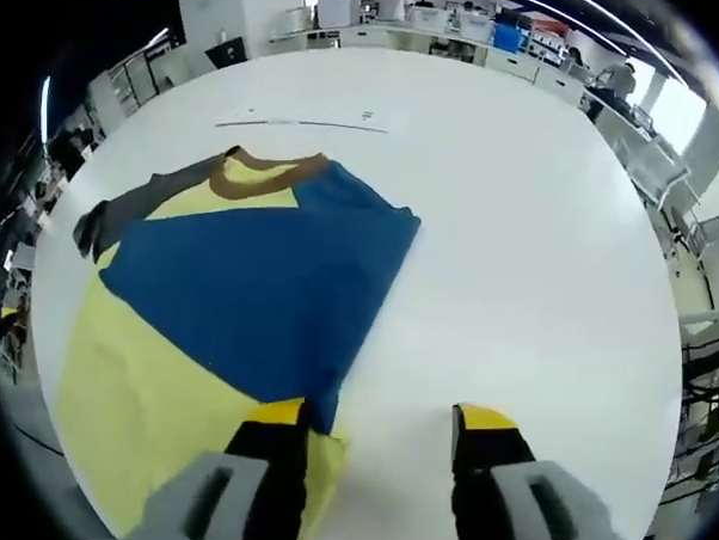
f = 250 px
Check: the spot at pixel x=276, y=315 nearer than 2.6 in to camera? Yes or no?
no
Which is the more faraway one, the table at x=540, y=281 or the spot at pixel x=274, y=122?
the spot at pixel x=274, y=122
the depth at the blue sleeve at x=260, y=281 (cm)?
15.7 cm
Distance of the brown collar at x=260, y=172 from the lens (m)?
0.220 m
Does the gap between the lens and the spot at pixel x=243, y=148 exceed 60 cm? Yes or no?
no
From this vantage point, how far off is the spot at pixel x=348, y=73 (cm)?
40.1 cm
